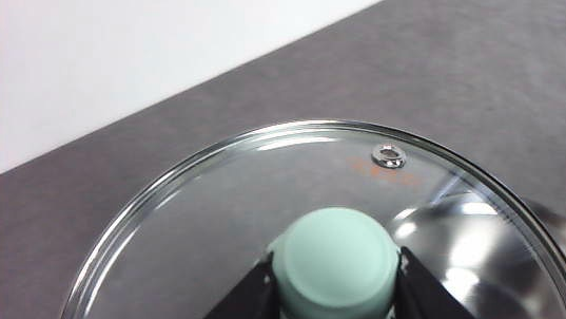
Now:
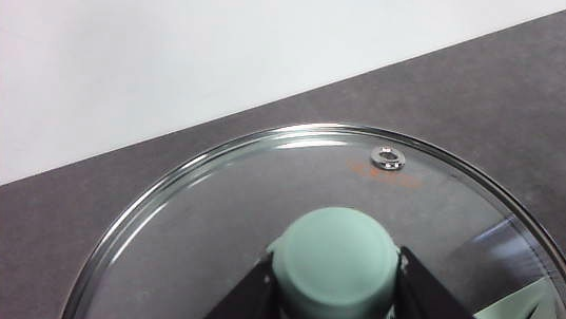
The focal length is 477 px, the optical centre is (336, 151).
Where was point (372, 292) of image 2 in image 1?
moved
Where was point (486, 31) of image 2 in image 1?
[338, 16]
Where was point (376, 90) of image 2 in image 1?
[230, 92]
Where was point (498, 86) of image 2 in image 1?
[351, 70]
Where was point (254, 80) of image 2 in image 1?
[88, 102]
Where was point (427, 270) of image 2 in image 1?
on the gripper
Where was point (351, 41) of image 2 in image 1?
[193, 45]
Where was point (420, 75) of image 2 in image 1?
[274, 70]
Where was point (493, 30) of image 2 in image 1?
[345, 14]
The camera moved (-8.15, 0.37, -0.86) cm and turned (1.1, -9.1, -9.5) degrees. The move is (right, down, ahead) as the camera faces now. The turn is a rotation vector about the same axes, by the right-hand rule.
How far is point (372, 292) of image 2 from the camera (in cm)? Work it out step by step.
Same point in image 1: it moved, so can't triangulate
Estimated depth ≈ 10.5 cm
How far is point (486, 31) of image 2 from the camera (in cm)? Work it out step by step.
Same point in image 1: (338, 16)
Lens distortion: small
Corrected for the turn = (338, 16) rotated by (-1.1, 9.1, 9.5) degrees = (436, 32)
Disparity in x = 436 - 486 = -50 px
Pixels from centre = 436 - 336 = 100 px
Depth = (focal length * move right - pixels from centre * move ahead) / disparity = (477 * (-8.15) - 100 * (-0.86)) / (-50) = (-3887.55 - (-86)) / (-50) = -3801.55 / (-50) = 76.0 cm
